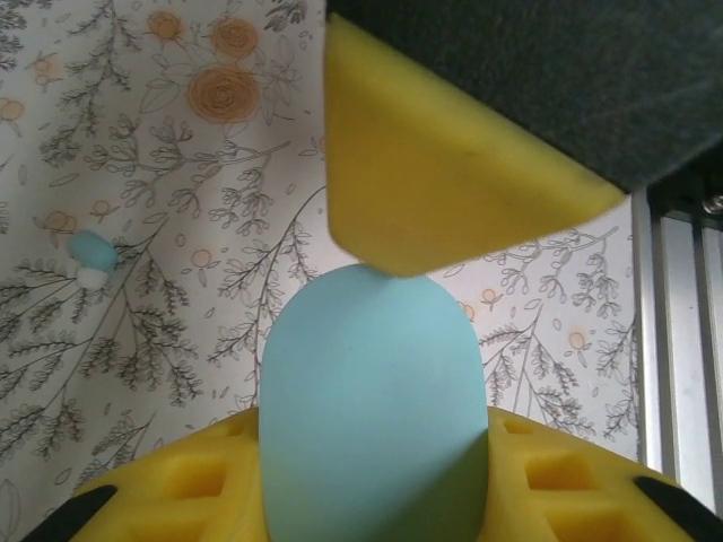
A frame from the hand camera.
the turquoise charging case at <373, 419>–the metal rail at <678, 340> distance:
10 inches
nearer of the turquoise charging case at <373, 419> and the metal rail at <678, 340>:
the turquoise charging case
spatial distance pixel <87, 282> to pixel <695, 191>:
14 inches
